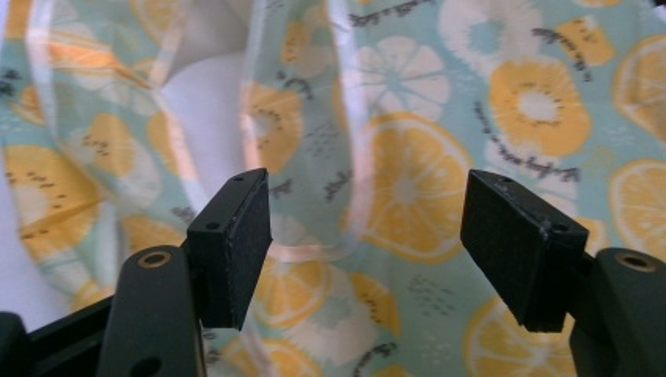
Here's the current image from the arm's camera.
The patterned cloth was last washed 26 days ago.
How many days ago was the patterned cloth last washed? 26 days ago
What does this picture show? A black two-fingered gripper is held open above a light blue-green cloth printed with yellow and white fruit slices.
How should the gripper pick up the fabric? Pinch a raised fold gently
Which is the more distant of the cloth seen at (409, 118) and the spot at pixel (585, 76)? spot at pixel (585, 76)
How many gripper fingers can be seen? Two
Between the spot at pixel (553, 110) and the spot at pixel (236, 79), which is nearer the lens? spot at pixel (553, 110)
